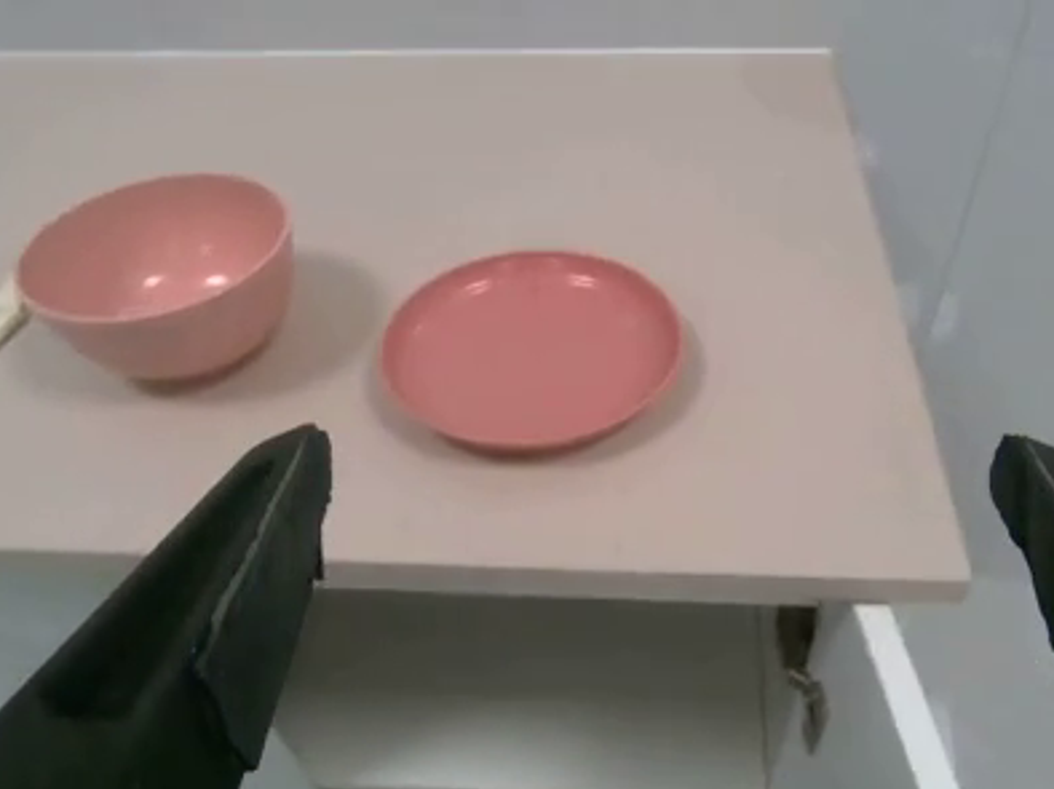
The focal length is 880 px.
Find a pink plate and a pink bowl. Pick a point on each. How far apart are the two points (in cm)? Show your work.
Pink plate: at (531, 349), depth: about 52.8 cm
Pink bowl: at (159, 274), depth: about 54.7 cm
Difference across the image: about 23.9 cm
Depth difference = 54.7 - 52.8 = 1.9 cm
Total distance = sqrt(difference across the image^2 + depth difference^2) = sqrt(23.9^2 + 1.9^2) = 24.0 cm
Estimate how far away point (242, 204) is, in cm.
53.5
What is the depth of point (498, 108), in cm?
74.7
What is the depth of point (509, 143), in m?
0.708
